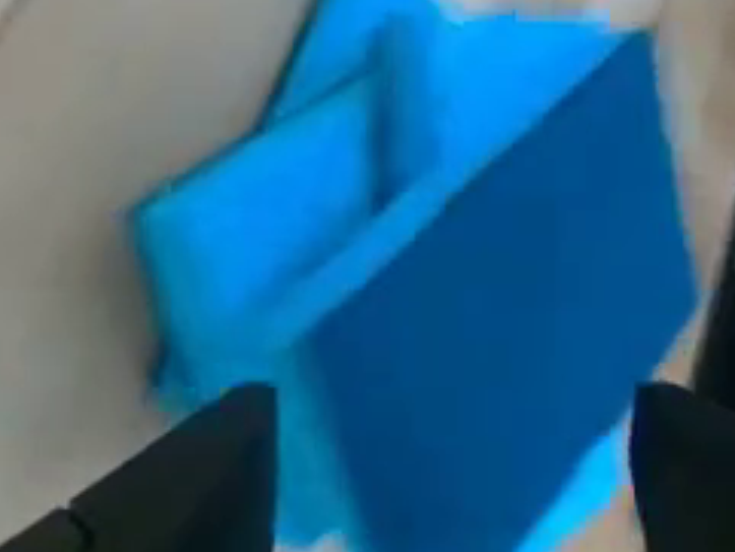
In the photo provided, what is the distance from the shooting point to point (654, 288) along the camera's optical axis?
186mm

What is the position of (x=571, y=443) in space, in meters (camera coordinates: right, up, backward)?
(0.035, -0.029, -0.169)

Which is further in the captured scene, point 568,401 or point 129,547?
point 568,401

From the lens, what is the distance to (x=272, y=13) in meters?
0.195

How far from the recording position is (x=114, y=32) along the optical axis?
0.166 m

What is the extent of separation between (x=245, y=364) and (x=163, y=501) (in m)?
0.062

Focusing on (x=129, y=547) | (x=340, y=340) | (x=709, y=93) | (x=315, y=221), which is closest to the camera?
(x=129, y=547)

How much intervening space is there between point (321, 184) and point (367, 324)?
0.096ft

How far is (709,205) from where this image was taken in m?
0.384

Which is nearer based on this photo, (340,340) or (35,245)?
(340,340)

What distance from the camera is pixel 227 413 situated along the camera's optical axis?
0.315ft

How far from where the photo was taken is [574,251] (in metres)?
0.167

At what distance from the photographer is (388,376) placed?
13.7cm

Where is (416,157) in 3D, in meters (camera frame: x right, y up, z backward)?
(0.008, 0.019, -0.157)

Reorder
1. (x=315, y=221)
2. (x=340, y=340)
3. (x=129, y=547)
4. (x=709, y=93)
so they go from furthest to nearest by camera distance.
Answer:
1. (x=709, y=93)
2. (x=315, y=221)
3. (x=340, y=340)
4. (x=129, y=547)

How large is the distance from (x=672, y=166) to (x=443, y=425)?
0.077 m

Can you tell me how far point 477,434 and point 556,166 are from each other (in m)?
0.045

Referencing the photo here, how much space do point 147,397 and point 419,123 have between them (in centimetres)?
6.7

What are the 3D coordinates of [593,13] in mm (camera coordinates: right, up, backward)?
(70, 81, -304)

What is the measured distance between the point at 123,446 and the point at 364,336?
0.190ft

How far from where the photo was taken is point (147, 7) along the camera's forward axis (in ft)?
0.562

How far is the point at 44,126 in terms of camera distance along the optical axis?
0.512 feet

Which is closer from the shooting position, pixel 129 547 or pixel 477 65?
pixel 129 547
